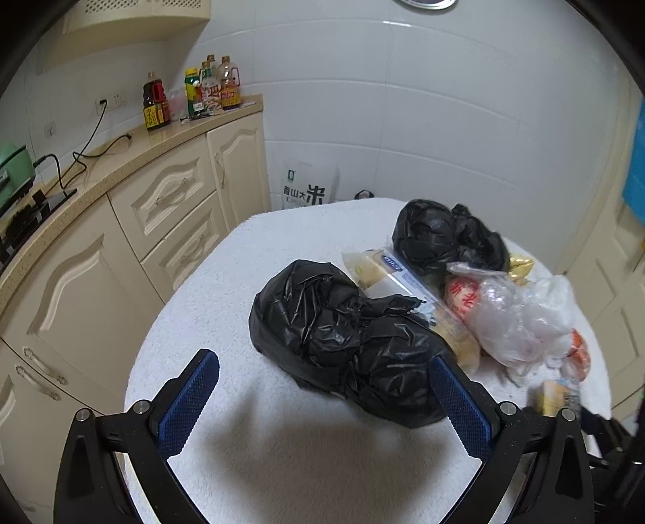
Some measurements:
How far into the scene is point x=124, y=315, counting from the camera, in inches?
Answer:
19.0 in.
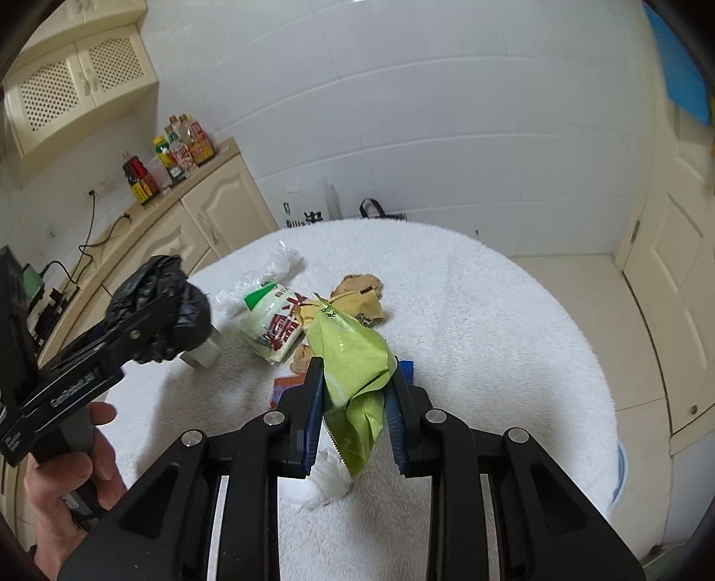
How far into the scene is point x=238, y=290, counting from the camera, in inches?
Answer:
11.7 in.
